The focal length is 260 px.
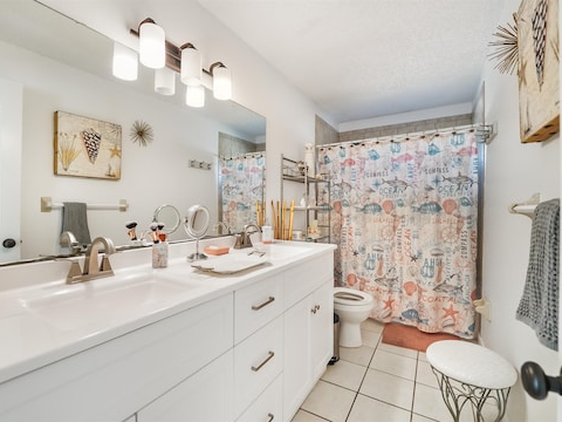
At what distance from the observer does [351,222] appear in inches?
108

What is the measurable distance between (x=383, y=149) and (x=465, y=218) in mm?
918

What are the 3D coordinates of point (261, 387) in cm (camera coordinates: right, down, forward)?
(-9, 76, 112)

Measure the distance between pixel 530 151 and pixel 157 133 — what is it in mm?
1729

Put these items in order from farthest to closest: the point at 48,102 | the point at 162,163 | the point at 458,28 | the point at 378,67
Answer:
the point at 378,67
the point at 458,28
the point at 162,163
the point at 48,102

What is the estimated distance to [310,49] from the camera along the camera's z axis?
2.03 meters

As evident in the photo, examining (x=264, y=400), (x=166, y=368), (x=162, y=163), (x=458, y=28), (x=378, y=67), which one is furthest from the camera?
(x=378, y=67)

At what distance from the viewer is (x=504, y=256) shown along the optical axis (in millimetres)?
1613

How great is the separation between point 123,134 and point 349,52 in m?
1.77

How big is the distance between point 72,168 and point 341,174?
231 cm

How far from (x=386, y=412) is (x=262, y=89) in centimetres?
232

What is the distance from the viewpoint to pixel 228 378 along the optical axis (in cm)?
93

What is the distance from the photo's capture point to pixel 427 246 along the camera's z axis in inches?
96.4

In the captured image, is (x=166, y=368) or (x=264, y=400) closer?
(x=166, y=368)

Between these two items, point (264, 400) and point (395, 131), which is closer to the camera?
point (264, 400)

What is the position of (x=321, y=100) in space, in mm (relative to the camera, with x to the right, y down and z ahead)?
(437, -1227, 2931)

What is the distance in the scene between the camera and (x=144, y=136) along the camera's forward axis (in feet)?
4.17

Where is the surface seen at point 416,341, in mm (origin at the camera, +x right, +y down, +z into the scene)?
(1151, 1121, 2320)

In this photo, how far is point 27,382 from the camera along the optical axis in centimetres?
46

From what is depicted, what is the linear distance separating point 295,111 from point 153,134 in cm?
160

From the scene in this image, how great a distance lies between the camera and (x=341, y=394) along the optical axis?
1649mm

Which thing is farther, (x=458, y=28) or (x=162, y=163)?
(x=458, y=28)

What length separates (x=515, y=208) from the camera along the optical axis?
101cm
